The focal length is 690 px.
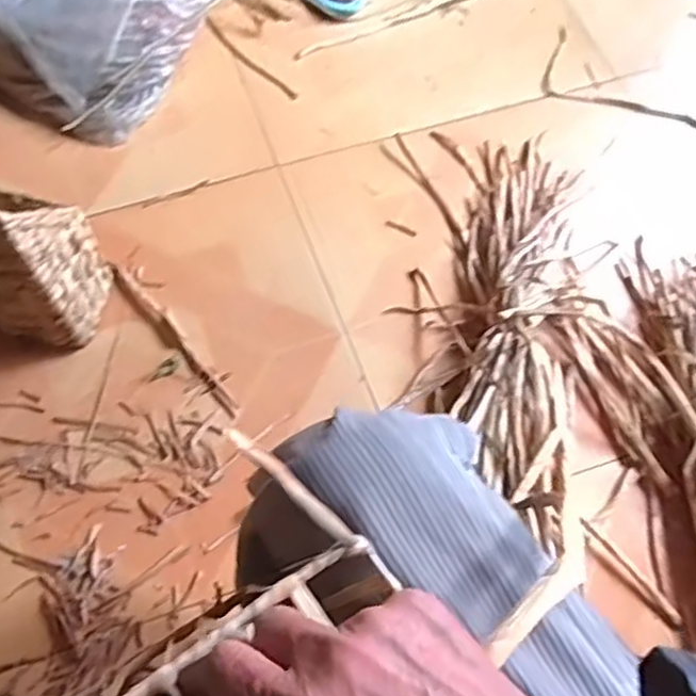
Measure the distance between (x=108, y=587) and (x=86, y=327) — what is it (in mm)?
343

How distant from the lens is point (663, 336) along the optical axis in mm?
996

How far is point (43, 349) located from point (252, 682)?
79.7 cm

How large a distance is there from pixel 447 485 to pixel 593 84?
1048 millimetres

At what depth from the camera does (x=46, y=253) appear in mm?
754

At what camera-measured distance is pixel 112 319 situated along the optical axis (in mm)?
950

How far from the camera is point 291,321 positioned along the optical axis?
0.984m

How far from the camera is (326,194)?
1.095 meters

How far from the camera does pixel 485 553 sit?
1.234ft

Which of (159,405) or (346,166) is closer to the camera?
(159,405)

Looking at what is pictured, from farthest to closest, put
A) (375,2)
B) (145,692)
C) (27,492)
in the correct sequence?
(375,2) > (27,492) > (145,692)

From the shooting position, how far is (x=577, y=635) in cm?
36.9

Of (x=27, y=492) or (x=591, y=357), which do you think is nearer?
(x=27, y=492)

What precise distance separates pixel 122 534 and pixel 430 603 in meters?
0.657

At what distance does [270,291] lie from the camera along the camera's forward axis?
3.293ft

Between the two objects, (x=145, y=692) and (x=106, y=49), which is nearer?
(x=145, y=692)

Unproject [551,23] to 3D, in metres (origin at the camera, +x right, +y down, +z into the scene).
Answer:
(0.340, -0.543, 1.300)

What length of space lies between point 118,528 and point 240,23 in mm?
851

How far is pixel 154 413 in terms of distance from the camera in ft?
2.936

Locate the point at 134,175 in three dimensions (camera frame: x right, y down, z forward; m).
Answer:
(-0.325, -0.254, 1.057)

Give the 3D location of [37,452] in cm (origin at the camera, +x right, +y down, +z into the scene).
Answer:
(-40.7, 13.8, 86.0)

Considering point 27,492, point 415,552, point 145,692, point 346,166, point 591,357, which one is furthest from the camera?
point 346,166

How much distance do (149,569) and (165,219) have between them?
516 mm
